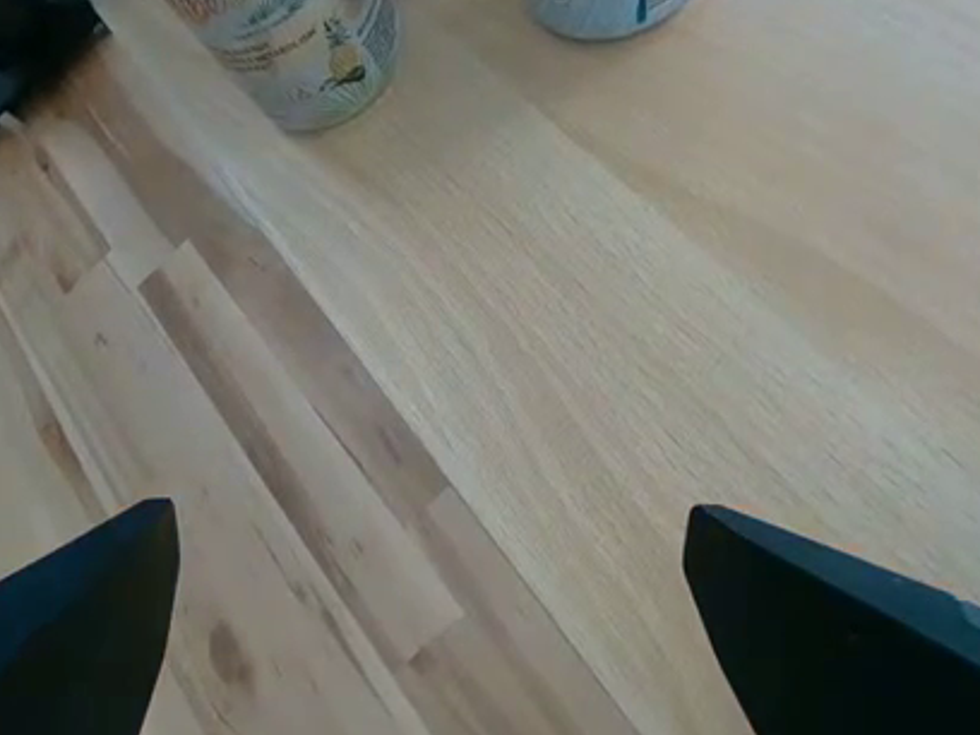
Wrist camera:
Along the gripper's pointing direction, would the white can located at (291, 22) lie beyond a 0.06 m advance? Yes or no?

yes

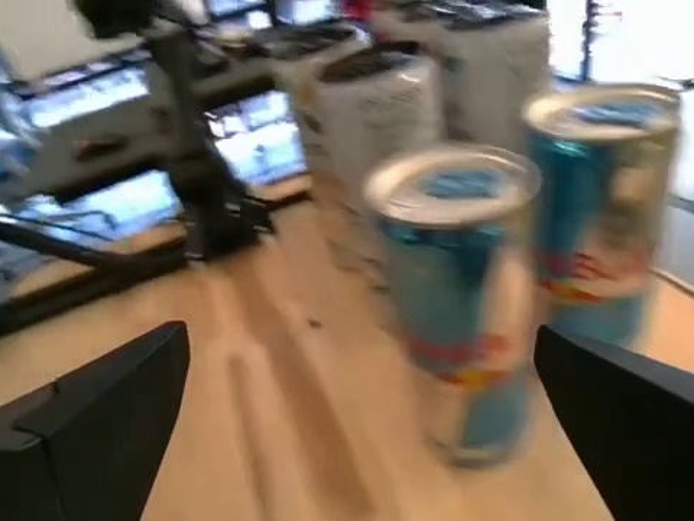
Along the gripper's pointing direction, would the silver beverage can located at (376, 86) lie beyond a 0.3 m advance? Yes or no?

no

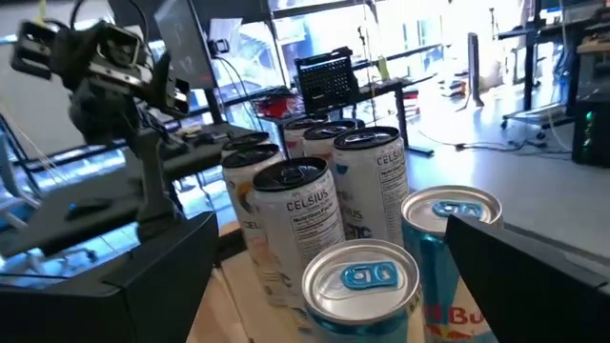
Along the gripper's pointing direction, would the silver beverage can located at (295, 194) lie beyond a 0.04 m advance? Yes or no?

yes

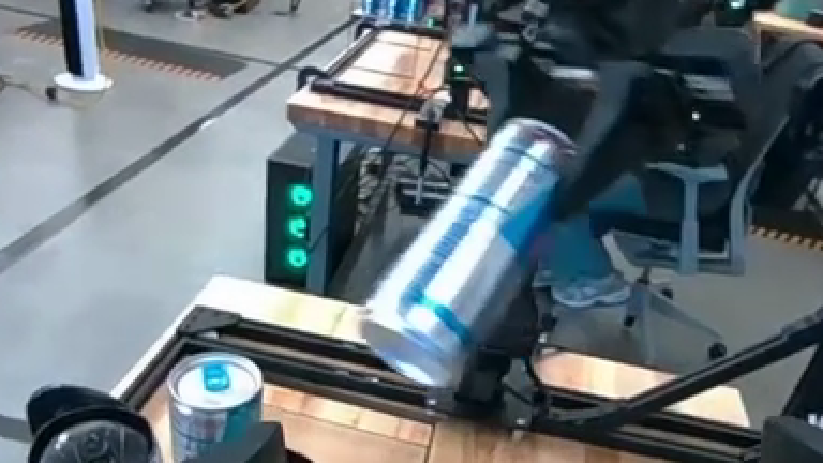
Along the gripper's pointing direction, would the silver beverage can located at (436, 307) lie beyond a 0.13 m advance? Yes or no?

yes

